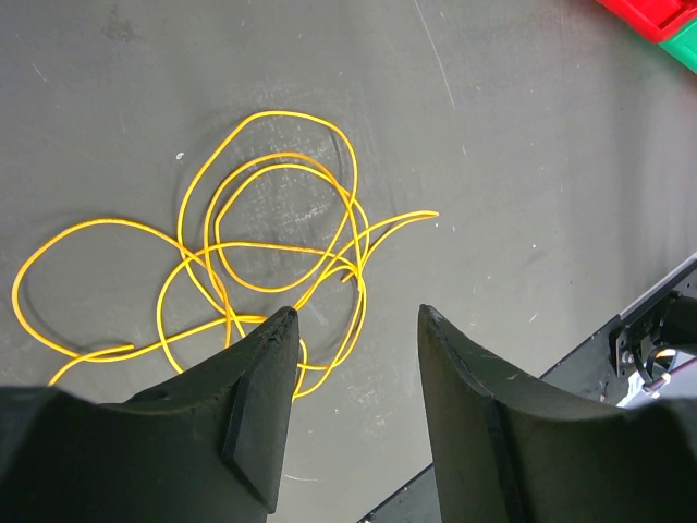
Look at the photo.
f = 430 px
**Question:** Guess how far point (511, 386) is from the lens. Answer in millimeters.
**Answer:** 79 mm

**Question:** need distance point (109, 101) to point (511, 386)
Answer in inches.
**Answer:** 7.6 in

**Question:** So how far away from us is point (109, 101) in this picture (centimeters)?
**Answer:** 18.1 cm

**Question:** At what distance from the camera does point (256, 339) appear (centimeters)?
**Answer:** 10.9 cm

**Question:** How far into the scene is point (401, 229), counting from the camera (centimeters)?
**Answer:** 27.8 cm

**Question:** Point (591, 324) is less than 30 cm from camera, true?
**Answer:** nope

